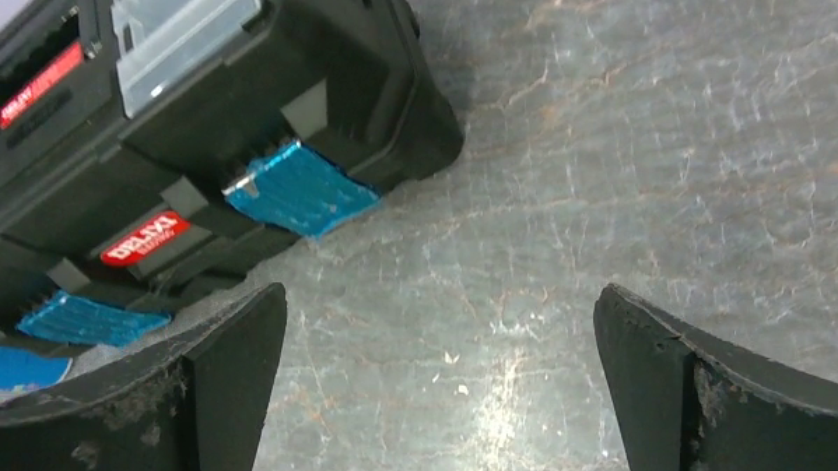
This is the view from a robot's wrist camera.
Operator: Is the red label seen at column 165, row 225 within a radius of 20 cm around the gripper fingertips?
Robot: No
